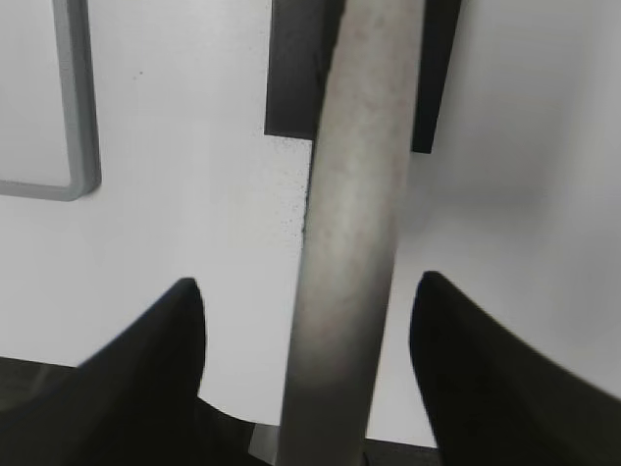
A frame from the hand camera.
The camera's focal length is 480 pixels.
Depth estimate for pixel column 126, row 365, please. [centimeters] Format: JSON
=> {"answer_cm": 8.2}
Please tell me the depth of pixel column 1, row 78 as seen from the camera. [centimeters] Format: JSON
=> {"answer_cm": 21.8}
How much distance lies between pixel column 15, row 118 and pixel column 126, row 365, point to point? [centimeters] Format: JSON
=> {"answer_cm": 19.5}
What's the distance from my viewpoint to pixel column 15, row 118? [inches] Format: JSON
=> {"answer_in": 8.9}
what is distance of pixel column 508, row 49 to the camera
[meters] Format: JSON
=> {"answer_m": 0.202}
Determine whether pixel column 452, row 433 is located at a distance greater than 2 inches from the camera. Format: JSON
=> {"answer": true}
